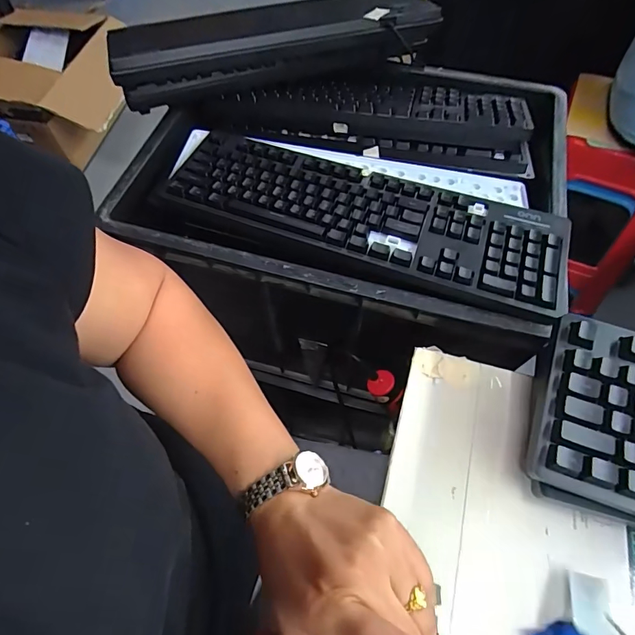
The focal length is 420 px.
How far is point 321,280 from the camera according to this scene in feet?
1.48

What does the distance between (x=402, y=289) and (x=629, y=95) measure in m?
0.79

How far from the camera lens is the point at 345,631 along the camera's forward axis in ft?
0.62

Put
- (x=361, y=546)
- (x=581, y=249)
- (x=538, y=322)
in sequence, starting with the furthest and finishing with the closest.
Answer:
(x=581, y=249) → (x=538, y=322) → (x=361, y=546)

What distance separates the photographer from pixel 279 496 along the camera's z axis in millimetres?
262

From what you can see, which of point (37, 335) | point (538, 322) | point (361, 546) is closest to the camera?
point (37, 335)

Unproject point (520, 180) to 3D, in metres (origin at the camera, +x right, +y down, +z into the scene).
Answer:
(0.267, -0.180, 0.555)

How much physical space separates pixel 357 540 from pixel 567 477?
0.18 meters

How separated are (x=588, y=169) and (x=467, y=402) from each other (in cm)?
79.9

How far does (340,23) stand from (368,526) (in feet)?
1.94

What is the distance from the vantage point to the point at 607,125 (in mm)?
927

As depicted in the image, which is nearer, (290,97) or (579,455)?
(579,455)

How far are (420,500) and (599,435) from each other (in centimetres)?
15.5

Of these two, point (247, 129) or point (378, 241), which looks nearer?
point (378, 241)

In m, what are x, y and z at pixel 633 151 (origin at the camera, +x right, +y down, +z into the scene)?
(0.666, -0.349, 0.887)

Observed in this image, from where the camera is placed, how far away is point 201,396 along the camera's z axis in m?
0.31

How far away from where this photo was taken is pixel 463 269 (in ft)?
1.41

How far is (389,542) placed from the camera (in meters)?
0.23

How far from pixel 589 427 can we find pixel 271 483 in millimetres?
233

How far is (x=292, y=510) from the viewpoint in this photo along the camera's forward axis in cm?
25.2

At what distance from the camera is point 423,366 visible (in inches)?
17.16

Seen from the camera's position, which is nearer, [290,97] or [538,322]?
[538,322]

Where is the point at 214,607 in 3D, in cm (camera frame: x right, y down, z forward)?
(-7.4, 20.8, 30.3)
